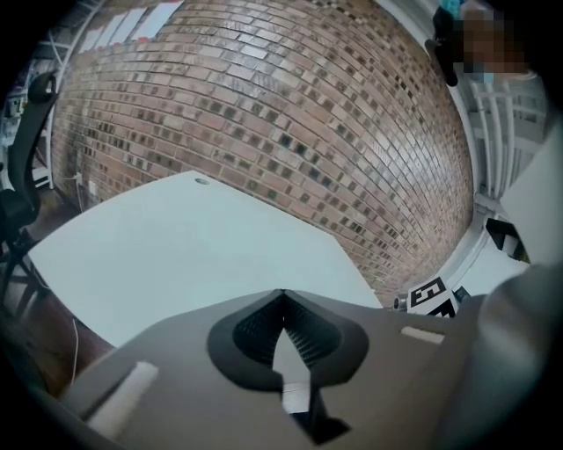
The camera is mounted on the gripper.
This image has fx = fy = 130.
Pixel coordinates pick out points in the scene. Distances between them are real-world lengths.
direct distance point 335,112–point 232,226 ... 63.3 cm
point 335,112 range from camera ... 46.1 cm
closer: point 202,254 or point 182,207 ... point 202,254
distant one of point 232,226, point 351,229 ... point 351,229
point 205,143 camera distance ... 47.0 cm
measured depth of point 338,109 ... 45.3 cm
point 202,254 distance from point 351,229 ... 79.5 cm
